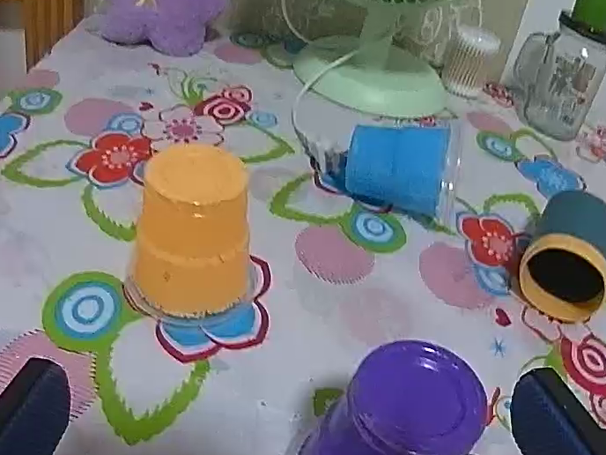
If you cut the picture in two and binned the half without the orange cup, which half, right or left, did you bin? Right.
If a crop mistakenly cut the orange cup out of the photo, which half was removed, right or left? Left.
